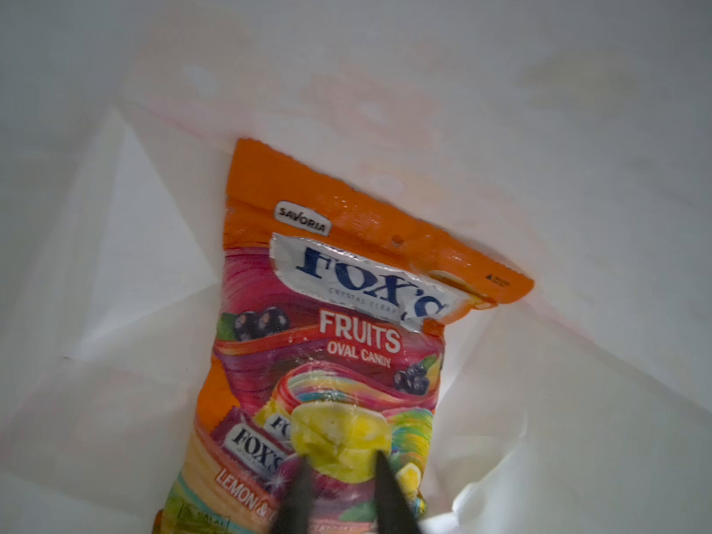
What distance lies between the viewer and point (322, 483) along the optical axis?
0.456ft

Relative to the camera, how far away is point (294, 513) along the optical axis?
6.4 cm

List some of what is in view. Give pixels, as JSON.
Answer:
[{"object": "orange-red fruit-candy packet", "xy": [332, 333]}]

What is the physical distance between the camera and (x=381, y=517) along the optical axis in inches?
2.85

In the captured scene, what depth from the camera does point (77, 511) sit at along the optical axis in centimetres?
12.0
